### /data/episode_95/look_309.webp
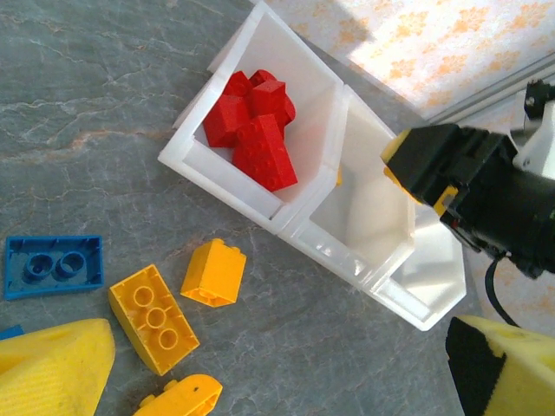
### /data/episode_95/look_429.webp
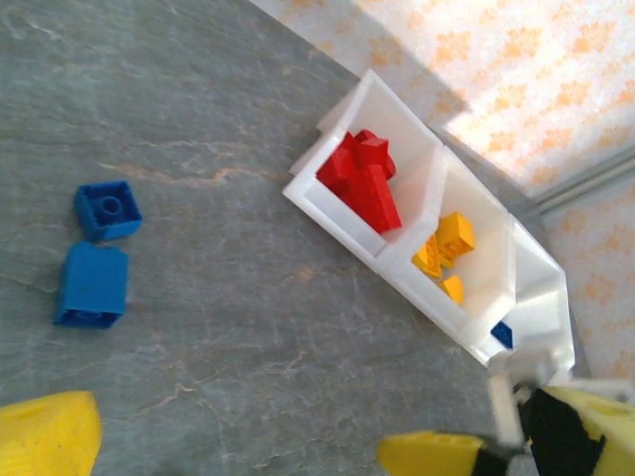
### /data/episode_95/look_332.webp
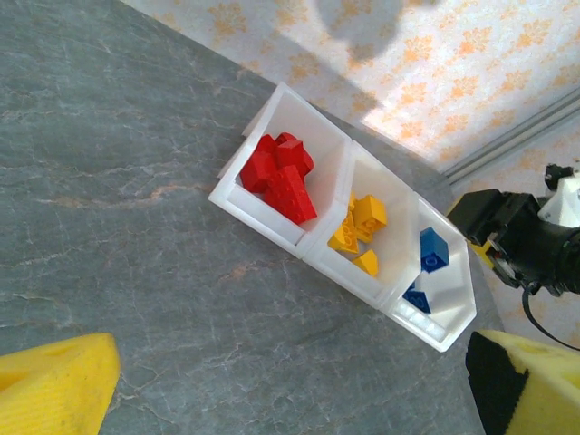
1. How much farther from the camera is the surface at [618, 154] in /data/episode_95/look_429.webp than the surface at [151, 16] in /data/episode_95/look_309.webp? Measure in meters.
0.466 m
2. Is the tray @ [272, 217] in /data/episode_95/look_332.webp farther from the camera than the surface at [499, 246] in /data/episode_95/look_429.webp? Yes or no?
no
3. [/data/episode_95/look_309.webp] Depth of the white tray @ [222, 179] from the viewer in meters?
around 0.272 m
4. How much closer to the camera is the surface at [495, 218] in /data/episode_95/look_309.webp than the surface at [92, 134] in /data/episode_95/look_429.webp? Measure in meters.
0.090 m
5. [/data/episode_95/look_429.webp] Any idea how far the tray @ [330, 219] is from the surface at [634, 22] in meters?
around 0.532 m
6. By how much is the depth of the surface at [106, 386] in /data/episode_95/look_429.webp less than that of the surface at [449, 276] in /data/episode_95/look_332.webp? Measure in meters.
0.271 m
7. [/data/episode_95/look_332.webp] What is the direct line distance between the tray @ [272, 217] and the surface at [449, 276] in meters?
around 0.308 m
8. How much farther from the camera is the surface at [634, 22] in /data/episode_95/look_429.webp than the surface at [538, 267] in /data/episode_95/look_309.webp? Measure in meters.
0.382 m
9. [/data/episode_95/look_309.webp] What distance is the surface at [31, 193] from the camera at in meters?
around 0.217 m
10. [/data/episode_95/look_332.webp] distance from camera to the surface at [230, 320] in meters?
around 0.336 m
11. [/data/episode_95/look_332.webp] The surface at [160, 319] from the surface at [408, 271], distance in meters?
around 0.279 m
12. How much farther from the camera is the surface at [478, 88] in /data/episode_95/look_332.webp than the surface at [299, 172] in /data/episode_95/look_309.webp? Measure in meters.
0.355 m
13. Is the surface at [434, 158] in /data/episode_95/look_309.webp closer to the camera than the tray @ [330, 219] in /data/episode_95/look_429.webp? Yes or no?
yes
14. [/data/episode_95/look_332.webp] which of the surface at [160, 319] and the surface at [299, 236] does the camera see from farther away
the surface at [299, 236]
